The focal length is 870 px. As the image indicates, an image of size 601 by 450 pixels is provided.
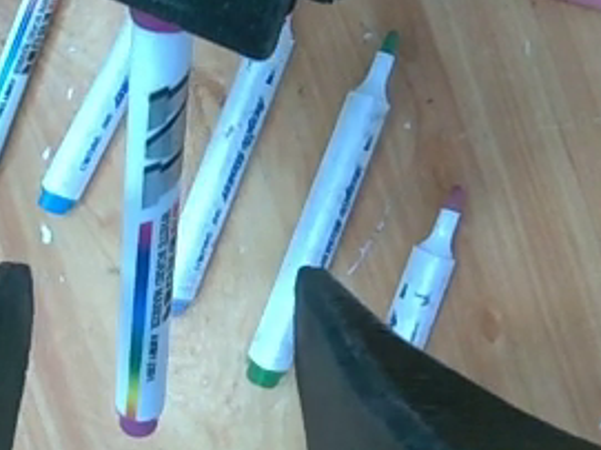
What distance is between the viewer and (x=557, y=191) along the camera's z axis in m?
0.259

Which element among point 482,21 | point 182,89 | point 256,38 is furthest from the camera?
point 482,21

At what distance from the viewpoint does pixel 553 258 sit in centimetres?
26.1

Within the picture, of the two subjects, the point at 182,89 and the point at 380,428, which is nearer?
the point at 380,428

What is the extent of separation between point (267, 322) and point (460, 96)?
0.289 feet

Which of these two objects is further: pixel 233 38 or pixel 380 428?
pixel 233 38

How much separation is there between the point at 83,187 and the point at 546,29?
0.147 m

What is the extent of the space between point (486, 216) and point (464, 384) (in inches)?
6.64

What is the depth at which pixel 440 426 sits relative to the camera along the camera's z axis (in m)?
0.084

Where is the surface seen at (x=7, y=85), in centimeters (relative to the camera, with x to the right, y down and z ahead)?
(-9.3, -4.4, 26.3)

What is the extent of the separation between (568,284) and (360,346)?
0.169m

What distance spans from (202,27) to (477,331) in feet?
0.567

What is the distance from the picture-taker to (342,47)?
0.262 meters

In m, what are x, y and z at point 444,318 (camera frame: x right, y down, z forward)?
(0.042, 0.027, 0.266)

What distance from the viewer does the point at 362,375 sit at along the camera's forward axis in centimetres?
9.9

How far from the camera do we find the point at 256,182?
268 mm

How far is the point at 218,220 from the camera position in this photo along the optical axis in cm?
26.2

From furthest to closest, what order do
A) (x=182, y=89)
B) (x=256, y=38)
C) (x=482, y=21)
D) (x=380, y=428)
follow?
(x=482, y=21) → (x=182, y=89) → (x=256, y=38) → (x=380, y=428)

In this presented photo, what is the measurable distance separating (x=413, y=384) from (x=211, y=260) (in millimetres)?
179

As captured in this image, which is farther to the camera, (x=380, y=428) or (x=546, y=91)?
(x=546, y=91)

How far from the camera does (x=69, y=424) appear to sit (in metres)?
0.280

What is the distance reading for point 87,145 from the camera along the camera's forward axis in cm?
26.3

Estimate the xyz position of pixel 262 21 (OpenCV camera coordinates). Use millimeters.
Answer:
(-5, -27, 112)
